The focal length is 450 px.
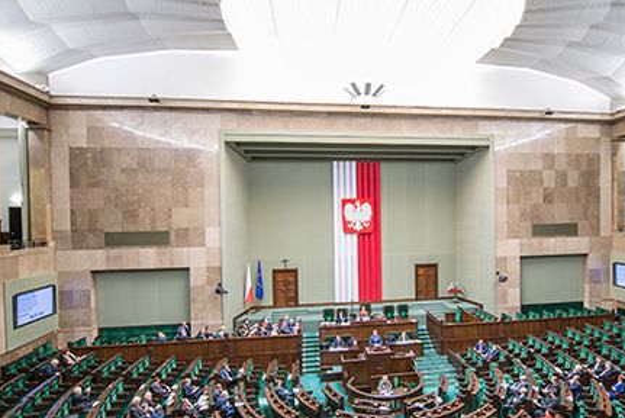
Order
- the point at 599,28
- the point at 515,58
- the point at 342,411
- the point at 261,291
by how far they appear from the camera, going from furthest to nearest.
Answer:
the point at 261,291 > the point at 515,58 > the point at 599,28 > the point at 342,411

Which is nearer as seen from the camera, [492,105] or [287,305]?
[492,105]

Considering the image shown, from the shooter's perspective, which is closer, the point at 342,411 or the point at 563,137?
the point at 342,411

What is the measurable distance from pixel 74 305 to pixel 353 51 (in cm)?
1308

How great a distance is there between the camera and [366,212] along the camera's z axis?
20.1 m

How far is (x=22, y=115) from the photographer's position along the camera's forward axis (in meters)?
15.0

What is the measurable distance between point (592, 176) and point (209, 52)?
15491mm

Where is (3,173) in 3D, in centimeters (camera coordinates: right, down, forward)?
(-1269, -143, 2066)

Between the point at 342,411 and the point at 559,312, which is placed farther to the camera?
the point at 559,312

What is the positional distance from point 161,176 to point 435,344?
1104 cm

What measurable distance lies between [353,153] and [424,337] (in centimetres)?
816

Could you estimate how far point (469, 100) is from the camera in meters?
16.9

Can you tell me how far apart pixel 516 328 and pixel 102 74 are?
16.4 metres

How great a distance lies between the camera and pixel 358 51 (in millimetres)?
16647

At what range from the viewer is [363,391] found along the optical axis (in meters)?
11.7

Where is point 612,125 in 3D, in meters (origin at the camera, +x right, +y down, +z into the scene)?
(12.28, -3.42, 17.05)

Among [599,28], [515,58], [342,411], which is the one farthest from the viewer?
[515,58]

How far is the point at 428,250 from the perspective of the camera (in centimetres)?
2037

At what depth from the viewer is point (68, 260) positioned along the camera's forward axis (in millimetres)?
16226

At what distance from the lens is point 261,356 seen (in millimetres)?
13939

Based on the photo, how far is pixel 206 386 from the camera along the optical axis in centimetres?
1035

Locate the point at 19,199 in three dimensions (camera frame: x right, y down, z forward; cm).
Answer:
(-1114, -32, 1901)

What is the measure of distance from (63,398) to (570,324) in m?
14.7
